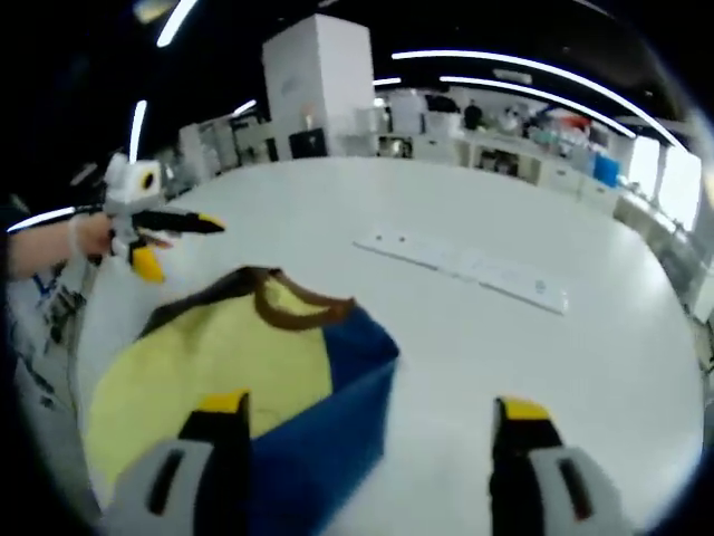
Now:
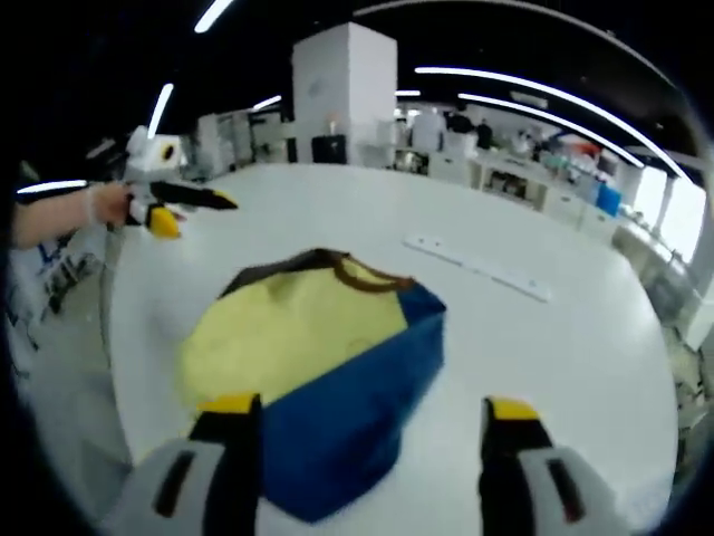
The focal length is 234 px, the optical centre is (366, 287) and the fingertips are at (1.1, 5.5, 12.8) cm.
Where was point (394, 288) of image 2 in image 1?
[321, 322]
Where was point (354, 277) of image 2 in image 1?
[274, 307]
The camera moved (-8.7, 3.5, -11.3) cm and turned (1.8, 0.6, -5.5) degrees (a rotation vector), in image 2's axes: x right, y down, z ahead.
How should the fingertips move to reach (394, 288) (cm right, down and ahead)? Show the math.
In image 1: (321, 322)
Lens distortion: small
Corrected for the turn = (321, 322) rotated by (-1.8, -0.6, 5.5) degrees = (315, 325)
Parallax in x = 315 - 394 = -79 px
Pixels from centre = 315 - 366 = -51 px
Depth = (focal length * move right - pixels from centre * move ahead) / parallax = (234 * (-8.7) - (-51) * (-11.3)) / (-79) = (-2035.8 - 576.3) / (-79) = -2612.1 / (-79) = 33.1 cm
Right of the camera = (x - centre x) * depth / focal length = (394 - 366) * 33.1 / 234 = 4.0 cm
Down from the camera = (y - centre y) * depth / focal length = (288 - 287) * 33.1 / 234 = 0.1 cm
Offset = (right, down, depth) - fingertips = (4.0, 0.1, 33.1) - (1.1, 5.5, 12.8) = (2.9, -5.4, 20.3) cm
Would the fingertips close on that exact spot? no
